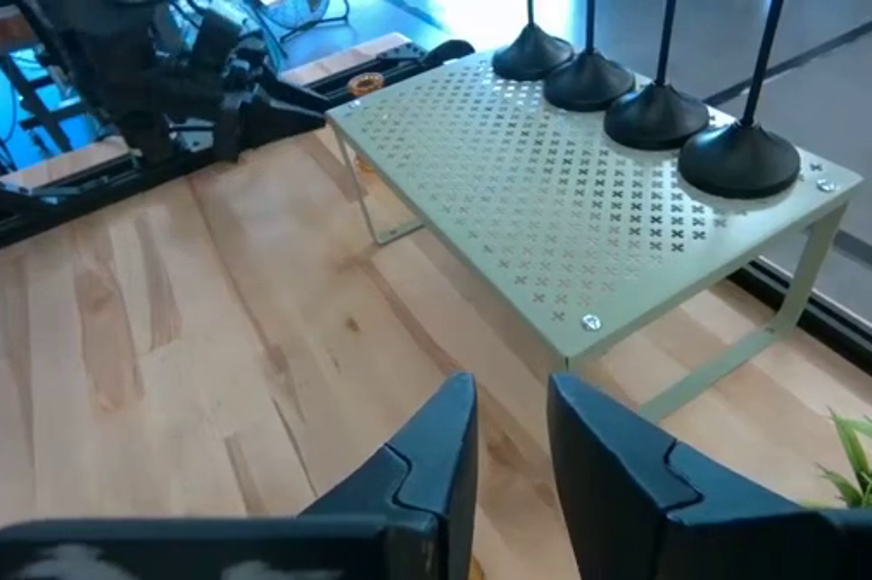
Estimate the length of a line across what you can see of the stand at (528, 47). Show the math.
Physical span ≈ 4.9 cm
Edges: (498, 73), (545, 33)
Apparent span = √((545 − 498)² + (73 − 33)²) = 62 px
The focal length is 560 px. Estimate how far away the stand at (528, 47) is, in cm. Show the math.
Distance from the camera = focal length × physical span ÷ apparent span = 560 × 4.9 ÷ 62 = 44.3 cm
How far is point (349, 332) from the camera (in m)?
0.476
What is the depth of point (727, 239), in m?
0.297
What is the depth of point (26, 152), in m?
1.945
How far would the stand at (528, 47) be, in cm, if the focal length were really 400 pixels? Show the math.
Distance from the camera = focal length × physical span ÷ apparent span = 400 × 4.9 ÷ 62 = 31.6 cm
